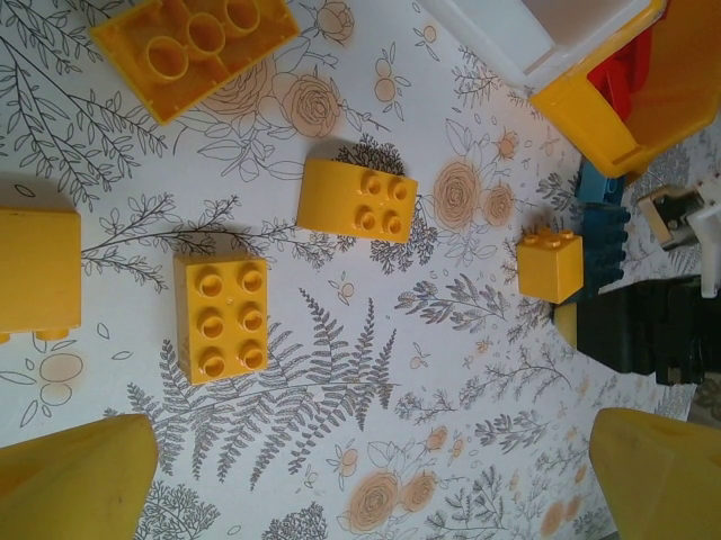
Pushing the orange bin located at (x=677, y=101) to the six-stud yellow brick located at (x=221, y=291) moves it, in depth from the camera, closer
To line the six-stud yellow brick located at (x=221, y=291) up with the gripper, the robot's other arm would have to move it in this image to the right.
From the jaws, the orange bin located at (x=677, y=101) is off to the right as seen in the photo.
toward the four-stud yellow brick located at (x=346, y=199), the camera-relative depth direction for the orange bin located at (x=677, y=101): closer
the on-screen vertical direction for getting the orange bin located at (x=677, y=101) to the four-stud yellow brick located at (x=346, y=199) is down
